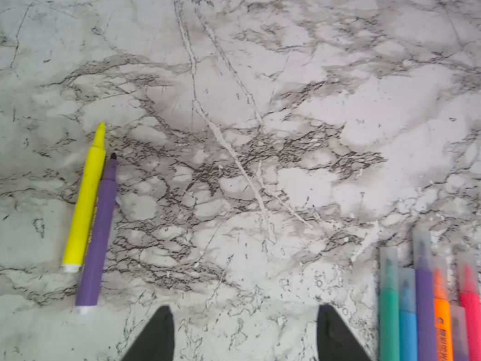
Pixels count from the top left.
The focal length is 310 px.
sideways offset the purple pen @ (99, 236) vs gripper
(Unit: centimeters) Leave out the unit. Positive means right. -> -11.5
How far the fingers are from the yellow pen @ (86, 203), in centimeters? Leave out the unit. -> 20.6
How far must the end effector move forward until its tips are level with the purple pen @ (99, 236), in centimeters? Leave out the unit. -> 12.8
